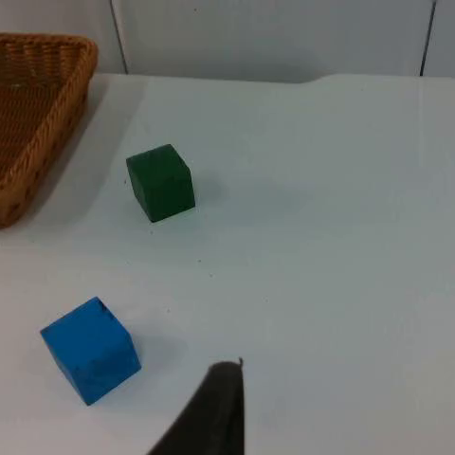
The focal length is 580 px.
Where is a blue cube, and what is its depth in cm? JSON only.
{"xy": [91, 346], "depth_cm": 42.2}
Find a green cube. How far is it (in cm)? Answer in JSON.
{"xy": [160, 175], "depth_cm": 55.1}
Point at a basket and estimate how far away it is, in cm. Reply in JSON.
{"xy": [27, 81], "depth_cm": 73.3}
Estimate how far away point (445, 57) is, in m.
0.725
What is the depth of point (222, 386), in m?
0.103
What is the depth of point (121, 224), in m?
0.579
